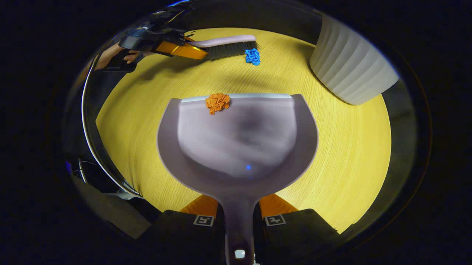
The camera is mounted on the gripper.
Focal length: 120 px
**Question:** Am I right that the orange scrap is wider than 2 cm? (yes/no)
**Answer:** yes

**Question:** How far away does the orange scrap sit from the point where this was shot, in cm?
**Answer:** approximately 17.6 cm

